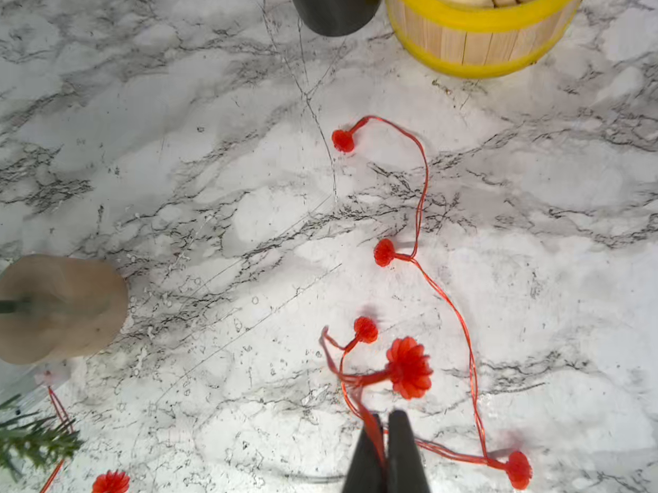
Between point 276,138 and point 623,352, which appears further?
point 276,138

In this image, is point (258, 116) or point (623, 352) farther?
point (258, 116)

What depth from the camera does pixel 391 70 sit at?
30.1cm

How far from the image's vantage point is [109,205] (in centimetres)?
35.9

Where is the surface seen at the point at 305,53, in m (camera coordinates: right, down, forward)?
(-0.019, -0.165, 0.327)

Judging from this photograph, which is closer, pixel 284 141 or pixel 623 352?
pixel 623 352

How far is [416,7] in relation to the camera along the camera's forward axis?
0.24 m

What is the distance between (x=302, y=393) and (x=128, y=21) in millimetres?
381

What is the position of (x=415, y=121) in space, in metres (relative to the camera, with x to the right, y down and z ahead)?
(0.074, -0.099, 0.288)

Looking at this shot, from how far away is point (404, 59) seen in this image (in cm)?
29.9

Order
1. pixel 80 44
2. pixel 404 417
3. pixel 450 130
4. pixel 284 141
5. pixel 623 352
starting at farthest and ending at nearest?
pixel 80 44 > pixel 284 141 > pixel 450 130 > pixel 623 352 > pixel 404 417

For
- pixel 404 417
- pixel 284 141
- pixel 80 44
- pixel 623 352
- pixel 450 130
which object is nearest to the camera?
pixel 404 417

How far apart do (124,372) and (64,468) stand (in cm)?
8.0

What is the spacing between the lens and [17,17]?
435 mm

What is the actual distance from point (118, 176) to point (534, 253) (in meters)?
0.37

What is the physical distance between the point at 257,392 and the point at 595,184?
0.987ft

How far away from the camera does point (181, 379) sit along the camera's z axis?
310mm

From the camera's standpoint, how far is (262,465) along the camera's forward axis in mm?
280

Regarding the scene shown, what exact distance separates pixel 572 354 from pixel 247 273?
0.26 meters

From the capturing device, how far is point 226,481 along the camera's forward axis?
0.29m

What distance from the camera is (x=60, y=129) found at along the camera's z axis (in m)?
0.39

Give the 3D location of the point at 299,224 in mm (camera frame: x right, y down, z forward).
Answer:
(-23, -18, 303)

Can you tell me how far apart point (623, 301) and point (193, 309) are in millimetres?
332
